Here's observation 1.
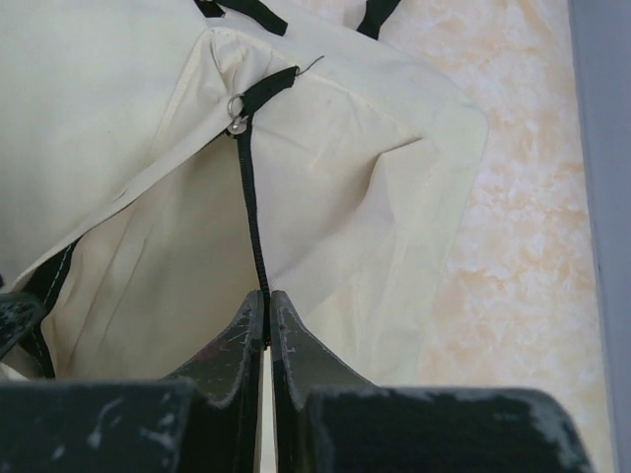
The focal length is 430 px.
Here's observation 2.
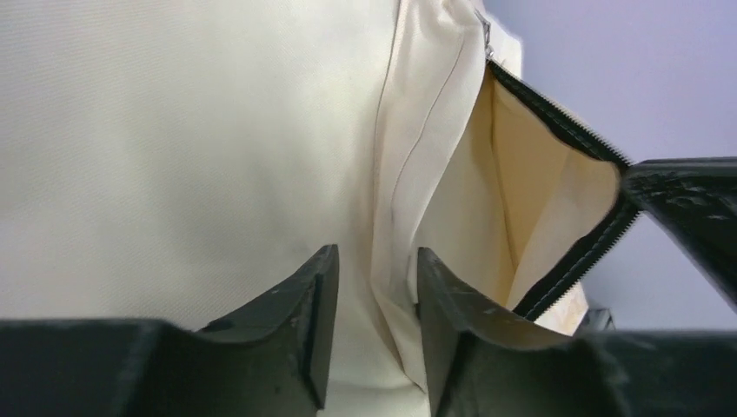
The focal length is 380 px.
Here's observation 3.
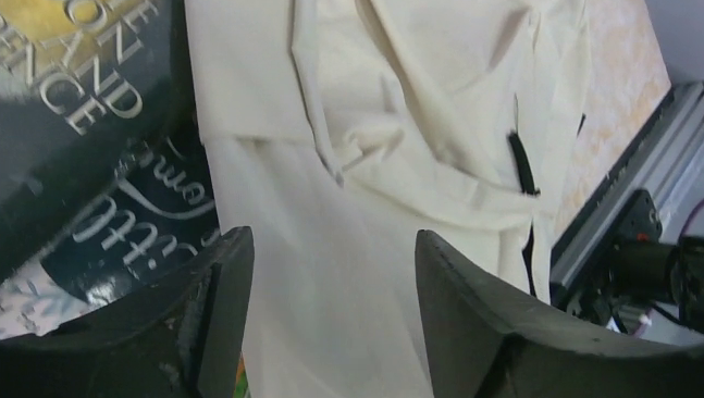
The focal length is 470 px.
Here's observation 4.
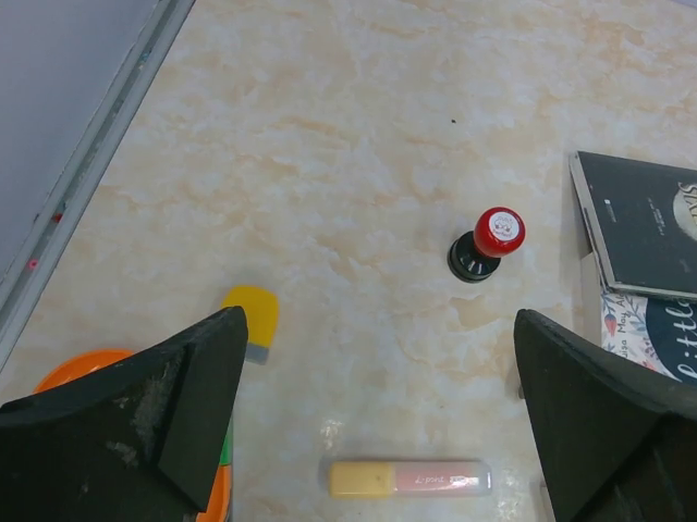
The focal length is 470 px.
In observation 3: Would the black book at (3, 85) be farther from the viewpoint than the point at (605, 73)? Nope.
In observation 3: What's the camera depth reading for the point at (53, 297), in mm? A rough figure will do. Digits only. 214
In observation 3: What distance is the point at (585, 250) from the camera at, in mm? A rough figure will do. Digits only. 500
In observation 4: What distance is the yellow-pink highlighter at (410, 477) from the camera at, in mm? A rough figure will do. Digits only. 330
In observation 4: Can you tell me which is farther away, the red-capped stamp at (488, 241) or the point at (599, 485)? red-capped stamp at (488, 241)
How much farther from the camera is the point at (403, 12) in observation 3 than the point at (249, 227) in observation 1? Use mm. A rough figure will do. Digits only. 70
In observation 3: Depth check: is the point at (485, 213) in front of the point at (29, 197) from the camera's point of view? Nope.
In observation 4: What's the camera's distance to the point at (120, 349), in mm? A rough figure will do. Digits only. 352
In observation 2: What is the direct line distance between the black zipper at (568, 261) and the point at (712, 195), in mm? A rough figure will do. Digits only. 62
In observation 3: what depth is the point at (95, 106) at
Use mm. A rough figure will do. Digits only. 204
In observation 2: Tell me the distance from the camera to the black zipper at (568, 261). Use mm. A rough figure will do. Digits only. 183
